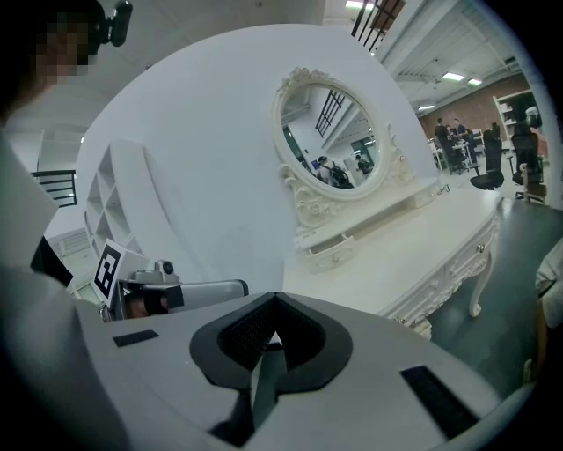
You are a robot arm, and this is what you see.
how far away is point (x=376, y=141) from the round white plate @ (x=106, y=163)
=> Round white plate not found
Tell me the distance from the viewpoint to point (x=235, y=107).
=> 0.53 m
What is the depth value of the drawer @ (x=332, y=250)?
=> 0.41 m
